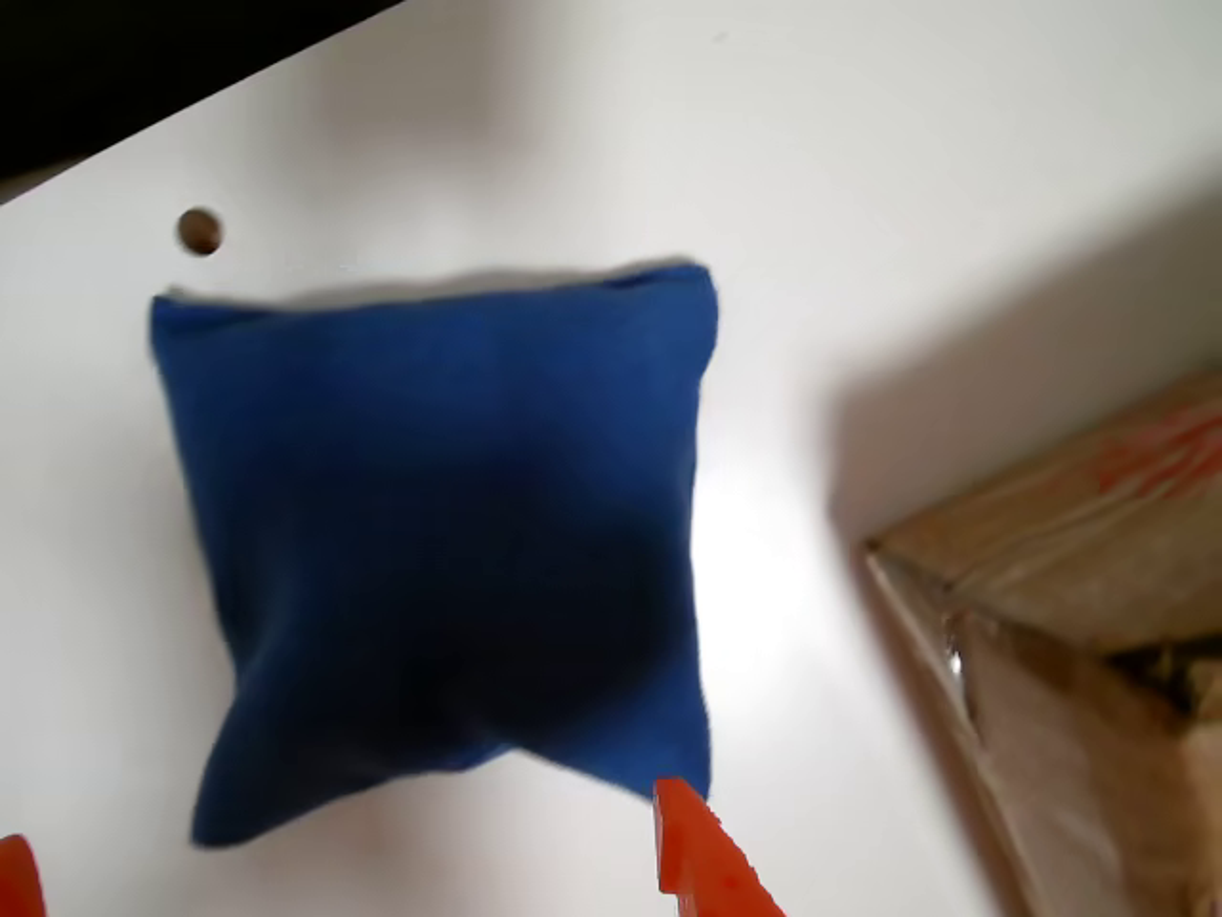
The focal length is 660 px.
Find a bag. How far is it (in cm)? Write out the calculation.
Location: (440, 533)
Opposite edges: (210, 571), (688, 539)
Span in pixels = sqrt((688 - 210)**2 + (571 - 539)**2) = 479 px
Physical span ~ 8.5 cm
Depth = focal length * physical span / span in pixels = 660 * 8.5 / 479 = 11.7 cm
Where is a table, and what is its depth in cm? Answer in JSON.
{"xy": [197, 234], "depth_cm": 11.3}
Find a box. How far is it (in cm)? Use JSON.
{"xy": [1072, 554], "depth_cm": 8.6}
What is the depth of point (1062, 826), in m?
0.089
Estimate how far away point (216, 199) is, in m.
0.113
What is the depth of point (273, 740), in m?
0.110
